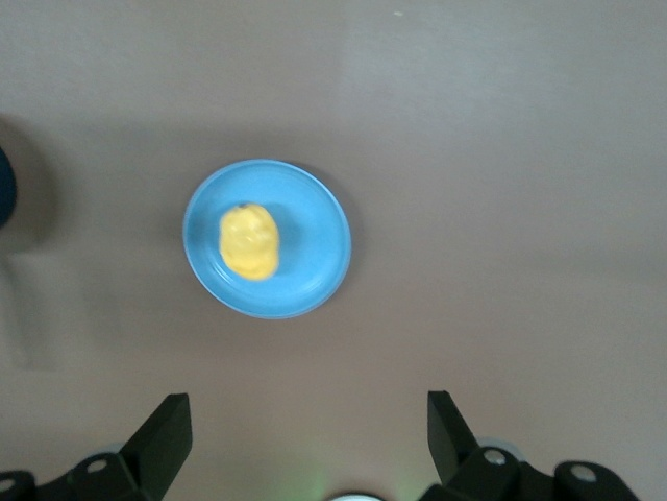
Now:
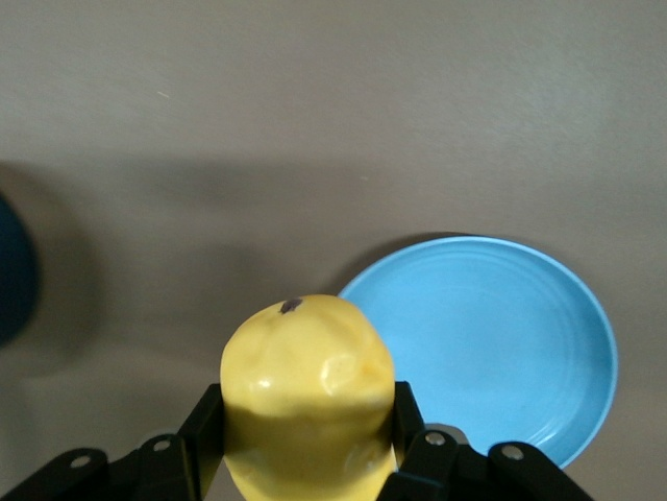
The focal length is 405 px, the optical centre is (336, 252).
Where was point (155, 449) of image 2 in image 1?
on the gripper
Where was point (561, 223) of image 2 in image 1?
[325, 154]
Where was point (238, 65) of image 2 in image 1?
[136, 58]
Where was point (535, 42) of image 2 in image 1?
[300, 50]
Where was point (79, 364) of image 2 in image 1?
[51, 242]
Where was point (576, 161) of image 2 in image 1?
[329, 118]
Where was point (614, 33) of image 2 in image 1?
[341, 48]
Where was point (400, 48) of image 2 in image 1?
[227, 51]
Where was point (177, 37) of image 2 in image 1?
[98, 39]
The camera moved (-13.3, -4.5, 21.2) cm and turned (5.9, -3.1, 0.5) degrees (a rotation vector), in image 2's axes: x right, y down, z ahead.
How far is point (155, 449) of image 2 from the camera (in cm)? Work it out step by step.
Same point in image 1: it moves with the camera, so can't triangulate
Depth by eye ≈ 11.0 cm
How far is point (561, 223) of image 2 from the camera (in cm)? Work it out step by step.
Same point in image 1: (325, 154)
Lens distortion: small
With the camera's turn undone = (325, 154) rotated by (-5.9, 3.1, -0.5) degrees = (346, 197)
Shift in x = 346 - 561 = -215 px
Pixels from centre = 346 - 336 = 10 px
Depth = (focal length × move right - pixels from centre × move ahead) / shift = (405 × (-13.3) - 10 × 21.2) / (-215) = (-5386.5 - 212) / (-215) = -5598.5 / (-215) = 26.0 cm
